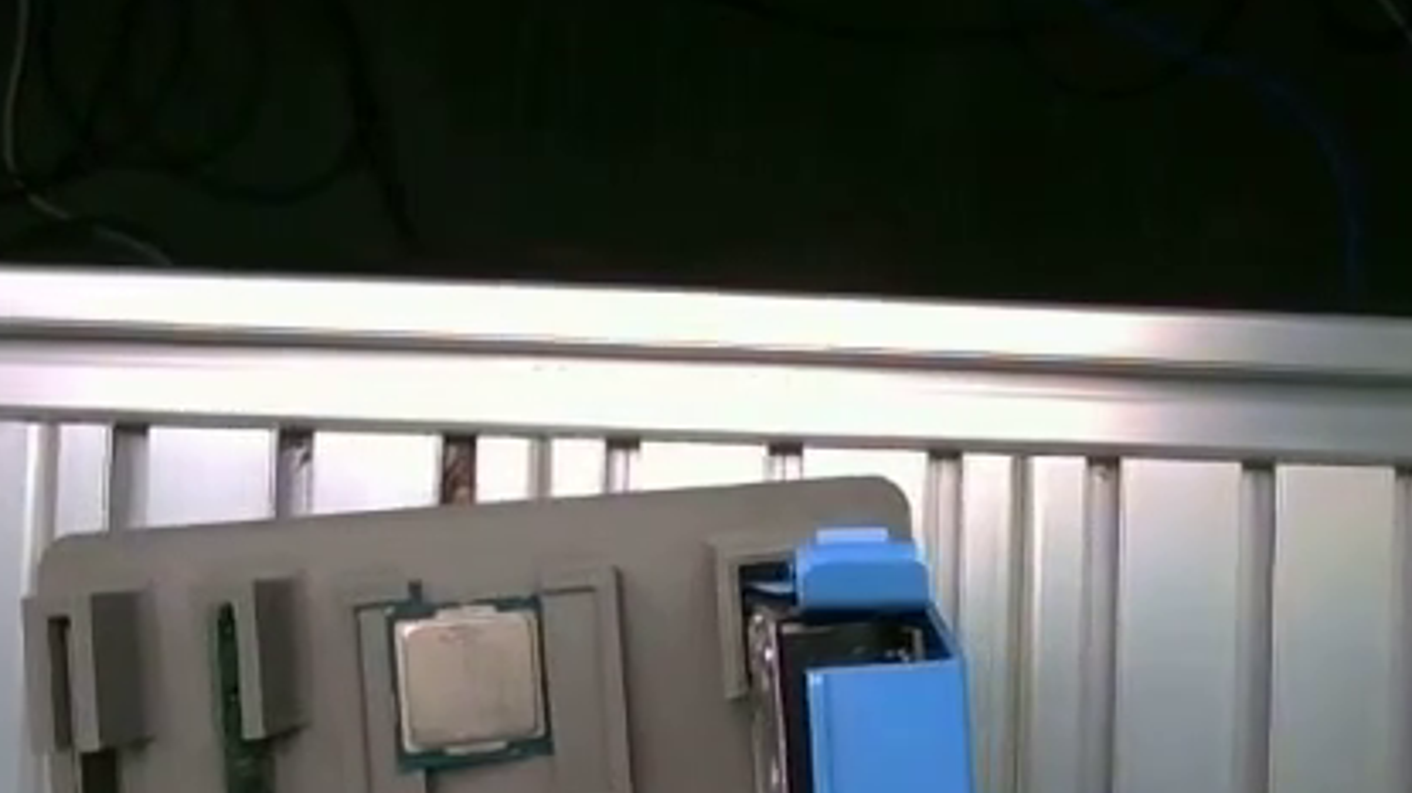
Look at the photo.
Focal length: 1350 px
(1) Edge to edge, how wide is the processor chip @ (467, 661)?
Solution: roughly 0.032 m
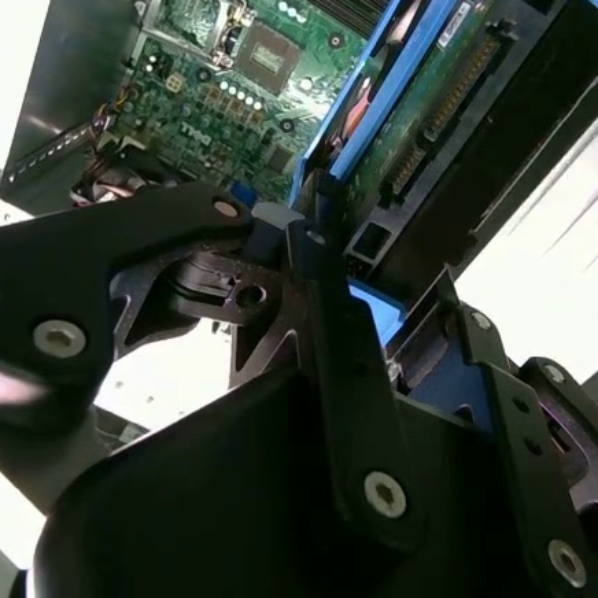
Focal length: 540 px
(2) Edge to edge, how wide is the chip @ (269, 56)?
Solution: roughly 0.041 m
